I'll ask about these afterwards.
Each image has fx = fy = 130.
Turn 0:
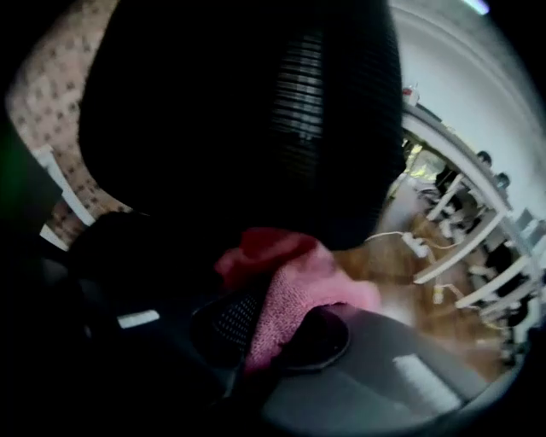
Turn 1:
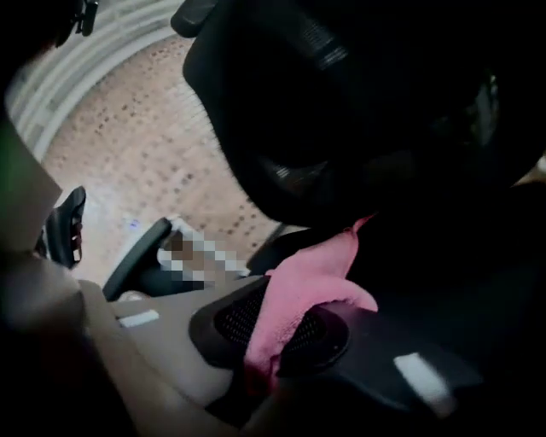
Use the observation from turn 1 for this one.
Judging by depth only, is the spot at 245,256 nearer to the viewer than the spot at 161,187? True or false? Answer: False
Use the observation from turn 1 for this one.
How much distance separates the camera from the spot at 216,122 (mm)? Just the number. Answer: 192
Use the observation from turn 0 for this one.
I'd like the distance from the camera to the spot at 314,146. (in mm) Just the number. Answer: 64
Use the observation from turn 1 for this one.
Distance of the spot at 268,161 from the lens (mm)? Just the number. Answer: 192
